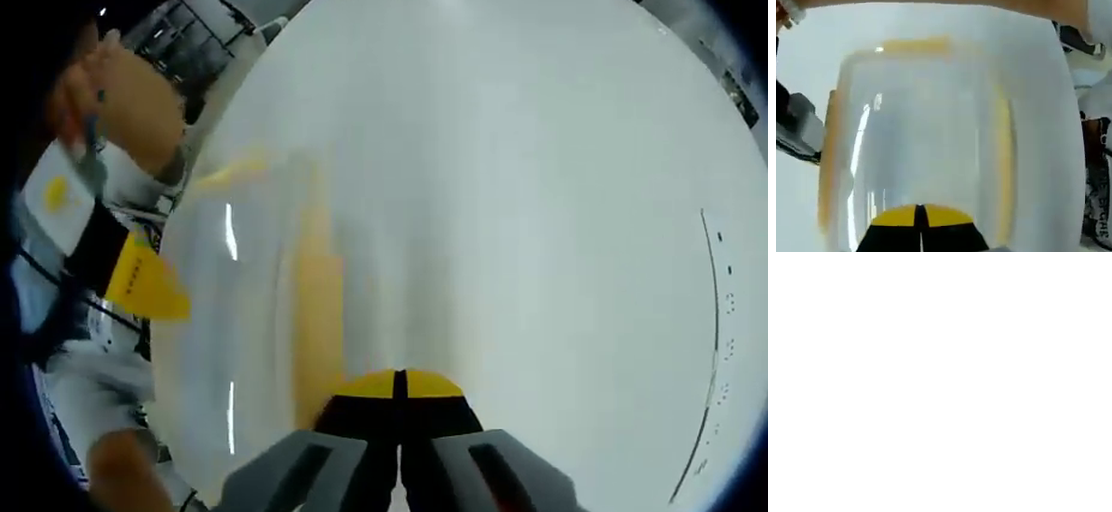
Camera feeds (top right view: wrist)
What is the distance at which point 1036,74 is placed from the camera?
0.801ft

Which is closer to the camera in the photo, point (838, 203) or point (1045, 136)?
point (838, 203)

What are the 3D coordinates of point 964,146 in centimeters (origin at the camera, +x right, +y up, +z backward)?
(2.3, -2.3, -22.0)

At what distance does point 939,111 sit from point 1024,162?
0.388 ft

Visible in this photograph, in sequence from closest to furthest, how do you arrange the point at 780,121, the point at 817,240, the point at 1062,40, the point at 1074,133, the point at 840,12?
the point at 780,121, the point at 817,240, the point at 1074,133, the point at 840,12, the point at 1062,40

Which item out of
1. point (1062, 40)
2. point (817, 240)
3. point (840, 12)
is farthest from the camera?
point (1062, 40)

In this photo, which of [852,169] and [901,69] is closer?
[852,169]

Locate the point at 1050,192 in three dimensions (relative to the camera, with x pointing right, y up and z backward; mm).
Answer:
(135, -84, -208)

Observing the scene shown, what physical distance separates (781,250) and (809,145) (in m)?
0.24

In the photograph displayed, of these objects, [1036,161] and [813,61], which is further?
[813,61]

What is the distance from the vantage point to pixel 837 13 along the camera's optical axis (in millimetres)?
267

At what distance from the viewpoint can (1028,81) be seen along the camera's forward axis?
0.791 feet

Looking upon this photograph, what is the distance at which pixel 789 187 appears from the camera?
0.647 ft

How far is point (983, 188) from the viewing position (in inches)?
8.23

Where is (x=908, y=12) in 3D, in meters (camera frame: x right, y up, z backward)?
(-0.051, 0.177, -0.266)

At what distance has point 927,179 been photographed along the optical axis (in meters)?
0.21

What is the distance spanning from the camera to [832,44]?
250 mm

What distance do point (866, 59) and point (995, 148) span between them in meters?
0.20

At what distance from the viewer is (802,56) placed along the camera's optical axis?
24.5 cm

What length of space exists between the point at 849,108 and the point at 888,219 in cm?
18.1

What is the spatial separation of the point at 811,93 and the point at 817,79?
23 mm

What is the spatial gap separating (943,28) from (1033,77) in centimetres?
14.5

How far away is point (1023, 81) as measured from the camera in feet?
0.79
